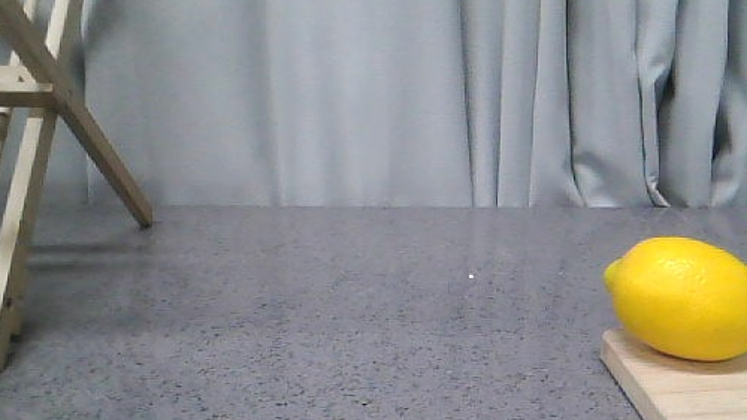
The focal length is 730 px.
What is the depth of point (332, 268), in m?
0.587
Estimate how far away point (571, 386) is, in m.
0.417
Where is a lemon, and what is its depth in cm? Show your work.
Location: (686, 295)
Edge pixels: (676, 354), (704, 242)
Size in pixels = √((704 − 676)² + (354 − 242)²) = 115 px
Actual size ≈ 6.2 cm
Distance = focal length × actual size ÷ size in pixels = 730 × 6.2 ÷ 115 = 39.4 cm
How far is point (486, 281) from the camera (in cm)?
56.9
